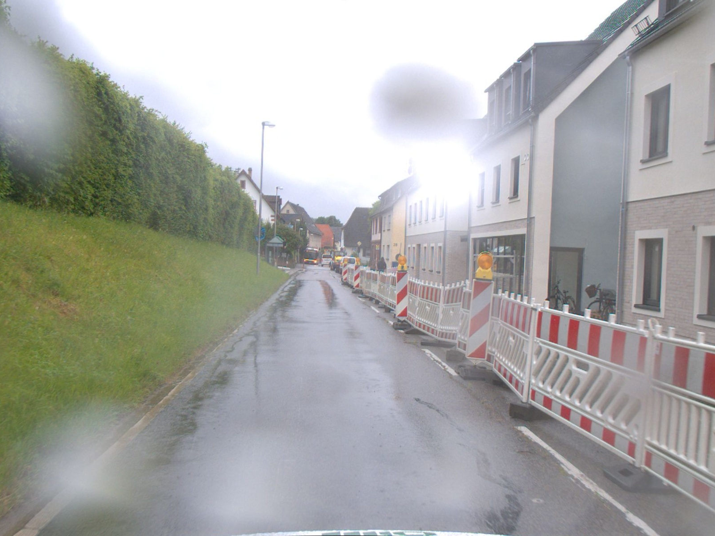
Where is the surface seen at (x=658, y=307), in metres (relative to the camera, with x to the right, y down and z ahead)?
(5.92, 0.74, 14.36)

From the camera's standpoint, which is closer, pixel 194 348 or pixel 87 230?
pixel 194 348

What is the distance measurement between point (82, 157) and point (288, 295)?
5854mm

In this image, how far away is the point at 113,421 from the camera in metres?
6.34

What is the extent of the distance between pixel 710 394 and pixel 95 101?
1711 centimetres

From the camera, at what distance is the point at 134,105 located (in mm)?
21145

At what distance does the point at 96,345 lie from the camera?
331 inches

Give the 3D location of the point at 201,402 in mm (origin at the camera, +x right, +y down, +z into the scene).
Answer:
(-1678, 1379, 7717)

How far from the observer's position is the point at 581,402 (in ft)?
20.7

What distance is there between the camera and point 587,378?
247 inches

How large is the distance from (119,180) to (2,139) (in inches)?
301

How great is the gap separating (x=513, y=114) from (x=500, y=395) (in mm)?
18674

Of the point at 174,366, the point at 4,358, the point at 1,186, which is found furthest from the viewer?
the point at 1,186

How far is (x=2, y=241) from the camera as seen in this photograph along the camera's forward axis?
9.06m

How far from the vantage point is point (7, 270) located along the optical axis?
8.30 meters

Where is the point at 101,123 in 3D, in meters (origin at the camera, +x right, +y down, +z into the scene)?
(-6.69, -3.61, 18.66)

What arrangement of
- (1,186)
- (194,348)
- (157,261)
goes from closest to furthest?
(194,348)
(1,186)
(157,261)

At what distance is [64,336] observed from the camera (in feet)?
25.8

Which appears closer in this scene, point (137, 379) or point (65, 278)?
point (137, 379)

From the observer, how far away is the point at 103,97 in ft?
60.7

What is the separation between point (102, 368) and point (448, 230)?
3061cm

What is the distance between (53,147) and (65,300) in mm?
7185
